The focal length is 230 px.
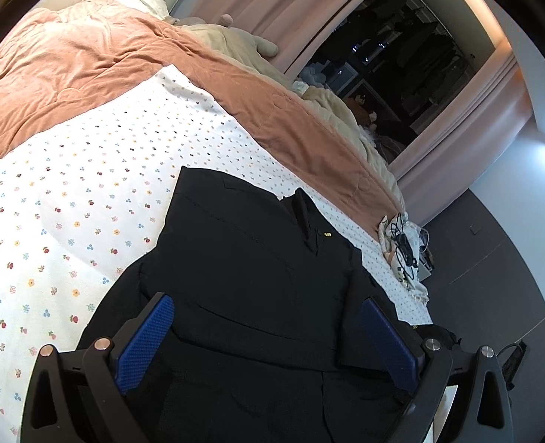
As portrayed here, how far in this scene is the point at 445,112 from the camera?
112.7 cm

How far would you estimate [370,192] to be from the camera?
0.788 meters

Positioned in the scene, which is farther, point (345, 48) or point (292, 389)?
point (345, 48)

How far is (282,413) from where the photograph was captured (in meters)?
0.179

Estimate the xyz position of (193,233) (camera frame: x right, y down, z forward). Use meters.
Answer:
(-0.092, 0.014, 0.257)

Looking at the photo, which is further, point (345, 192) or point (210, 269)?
point (345, 192)

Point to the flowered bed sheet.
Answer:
[63,209]

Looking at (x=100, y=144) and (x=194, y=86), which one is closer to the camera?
(x=100, y=144)

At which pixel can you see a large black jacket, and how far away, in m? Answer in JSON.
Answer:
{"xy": [245, 262], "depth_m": 0.281}

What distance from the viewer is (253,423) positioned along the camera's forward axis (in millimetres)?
151

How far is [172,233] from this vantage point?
0.783ft

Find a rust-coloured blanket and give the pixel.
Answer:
(81, 68)

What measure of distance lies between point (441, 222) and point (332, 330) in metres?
1.926

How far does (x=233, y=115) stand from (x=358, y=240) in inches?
19.29

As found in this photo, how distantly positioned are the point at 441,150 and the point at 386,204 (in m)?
0.998

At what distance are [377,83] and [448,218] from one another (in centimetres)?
143.8

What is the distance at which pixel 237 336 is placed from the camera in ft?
0.700

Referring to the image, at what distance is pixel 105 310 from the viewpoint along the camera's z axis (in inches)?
5.43

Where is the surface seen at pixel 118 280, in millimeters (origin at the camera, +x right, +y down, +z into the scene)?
(-134, 50, 162)

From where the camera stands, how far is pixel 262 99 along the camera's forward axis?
579 millimetres
